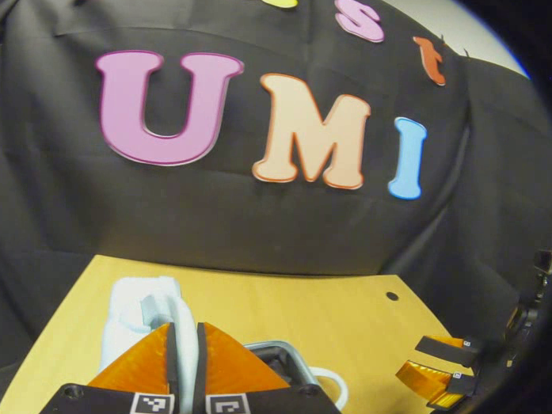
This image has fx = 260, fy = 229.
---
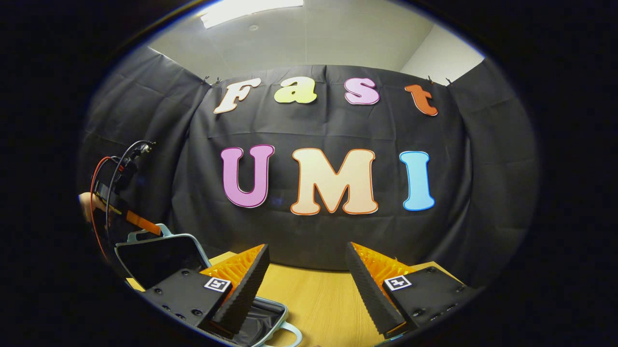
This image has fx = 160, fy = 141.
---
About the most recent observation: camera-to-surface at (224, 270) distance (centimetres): 8.6
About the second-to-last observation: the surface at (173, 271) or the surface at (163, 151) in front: surface at (163, 151)
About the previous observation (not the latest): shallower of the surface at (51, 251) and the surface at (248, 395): surface at (248, 395)
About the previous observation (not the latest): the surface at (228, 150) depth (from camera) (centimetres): 54.8
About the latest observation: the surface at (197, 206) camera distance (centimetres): 72.6
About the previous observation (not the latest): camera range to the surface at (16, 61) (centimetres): 25.8
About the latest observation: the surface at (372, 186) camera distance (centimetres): 65.0
